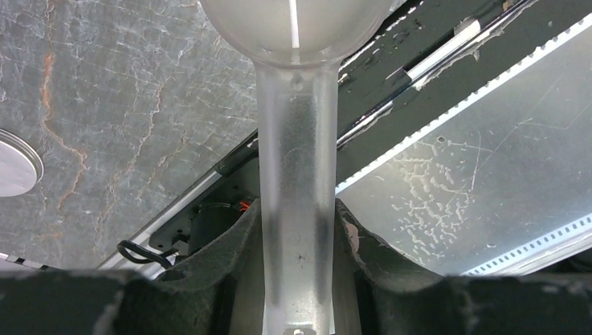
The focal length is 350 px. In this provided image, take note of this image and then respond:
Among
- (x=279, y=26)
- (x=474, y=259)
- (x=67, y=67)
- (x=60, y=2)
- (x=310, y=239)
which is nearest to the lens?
(x=279, y=26)

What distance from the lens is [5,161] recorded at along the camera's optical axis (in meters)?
0.32

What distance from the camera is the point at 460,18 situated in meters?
0.28

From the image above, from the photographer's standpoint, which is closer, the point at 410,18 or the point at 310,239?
the point at 310,239

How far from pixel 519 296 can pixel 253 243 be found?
2.89 inches

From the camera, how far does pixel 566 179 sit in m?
0.45

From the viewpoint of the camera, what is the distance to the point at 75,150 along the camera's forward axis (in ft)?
1.09

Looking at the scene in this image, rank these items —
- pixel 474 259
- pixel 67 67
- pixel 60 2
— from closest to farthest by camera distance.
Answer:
pixel 60 2 → pixel 67 67 → pixel 474 259

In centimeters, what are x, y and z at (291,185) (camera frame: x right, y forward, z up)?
(-0.1, 11.1, -0.6)

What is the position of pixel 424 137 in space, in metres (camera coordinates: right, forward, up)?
(0.137, 0.367, 0.032)

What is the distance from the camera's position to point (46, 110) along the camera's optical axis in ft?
0.98

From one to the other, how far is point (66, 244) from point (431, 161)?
44.9 centimetres

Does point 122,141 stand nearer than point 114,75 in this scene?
No

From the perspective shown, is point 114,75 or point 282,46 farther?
point 114,75

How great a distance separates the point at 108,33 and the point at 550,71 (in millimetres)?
393

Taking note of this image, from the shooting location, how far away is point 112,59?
27.5 centimetres

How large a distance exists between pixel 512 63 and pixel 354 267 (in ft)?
1.06

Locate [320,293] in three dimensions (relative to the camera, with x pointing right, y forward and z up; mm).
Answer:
(9, 124, -45)

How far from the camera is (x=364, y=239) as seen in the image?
0.10 m

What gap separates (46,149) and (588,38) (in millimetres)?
509

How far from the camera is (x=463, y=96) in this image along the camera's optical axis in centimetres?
33.3

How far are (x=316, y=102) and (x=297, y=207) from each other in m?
0.03

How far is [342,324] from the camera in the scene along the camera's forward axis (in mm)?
90
